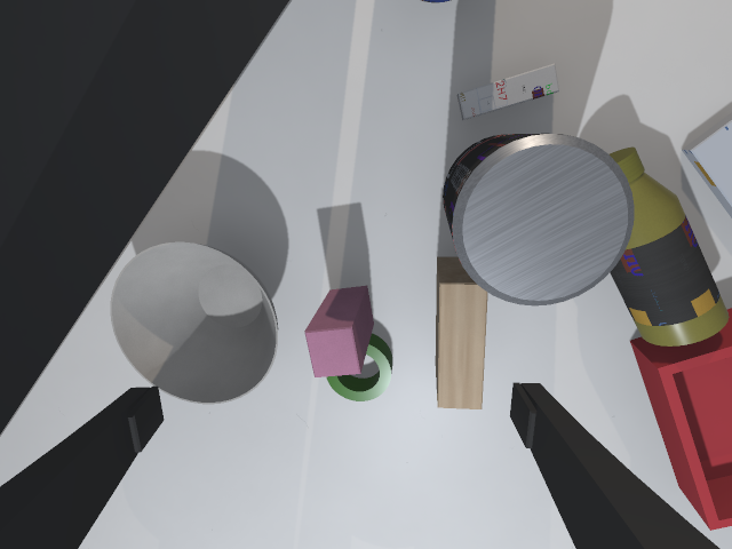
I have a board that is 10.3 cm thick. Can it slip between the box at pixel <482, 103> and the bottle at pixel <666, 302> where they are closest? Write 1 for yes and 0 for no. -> 0
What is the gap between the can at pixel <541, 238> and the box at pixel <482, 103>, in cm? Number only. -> 1.4
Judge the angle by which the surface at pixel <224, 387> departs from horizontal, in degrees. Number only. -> 67
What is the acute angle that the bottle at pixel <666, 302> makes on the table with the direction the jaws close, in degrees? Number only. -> 59
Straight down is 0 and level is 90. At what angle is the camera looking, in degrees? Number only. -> 19
